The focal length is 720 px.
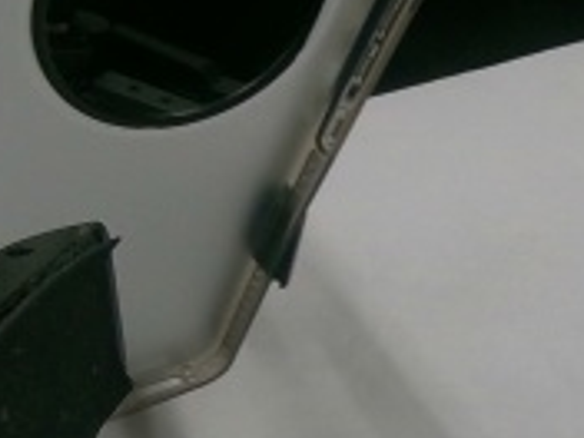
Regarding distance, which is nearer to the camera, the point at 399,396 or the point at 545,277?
the point at 399,396

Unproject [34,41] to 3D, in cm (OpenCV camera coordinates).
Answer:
(-3.8, -2.7, 11.6)

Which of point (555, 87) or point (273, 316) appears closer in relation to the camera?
point (273, 316)

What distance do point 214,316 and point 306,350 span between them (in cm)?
8.7

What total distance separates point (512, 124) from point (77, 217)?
35.7 centimetres

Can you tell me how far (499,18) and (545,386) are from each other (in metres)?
1.279

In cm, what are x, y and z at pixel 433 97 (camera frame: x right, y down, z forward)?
(10.2, -8.7, 50.9)

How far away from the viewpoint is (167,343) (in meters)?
0.212

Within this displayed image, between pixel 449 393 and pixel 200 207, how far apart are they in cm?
13.5

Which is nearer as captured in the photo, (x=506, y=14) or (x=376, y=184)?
(x=376, y=184)

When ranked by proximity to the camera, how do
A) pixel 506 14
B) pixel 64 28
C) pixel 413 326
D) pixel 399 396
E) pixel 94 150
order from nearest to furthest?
pixel 94 150
pixel 64 28
pixel 399 396
pixel 413 326
pixel 506 14

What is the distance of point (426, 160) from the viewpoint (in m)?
0.424

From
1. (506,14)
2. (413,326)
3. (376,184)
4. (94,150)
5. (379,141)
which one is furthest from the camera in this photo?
(506,14)

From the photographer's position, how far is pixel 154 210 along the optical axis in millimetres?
163

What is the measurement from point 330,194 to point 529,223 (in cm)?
11.3

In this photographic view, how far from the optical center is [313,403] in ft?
0.875

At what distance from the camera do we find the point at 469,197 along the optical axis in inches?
14.99

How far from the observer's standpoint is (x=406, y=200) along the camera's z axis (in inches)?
15.18

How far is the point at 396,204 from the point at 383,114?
0.125 metres

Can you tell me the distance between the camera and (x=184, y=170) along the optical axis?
15.8 centimetres

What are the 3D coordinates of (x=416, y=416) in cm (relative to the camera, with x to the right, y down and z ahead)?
(4.4, 7.0, 25.2)

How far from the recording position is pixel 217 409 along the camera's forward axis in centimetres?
27.2

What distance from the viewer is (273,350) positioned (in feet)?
0.972
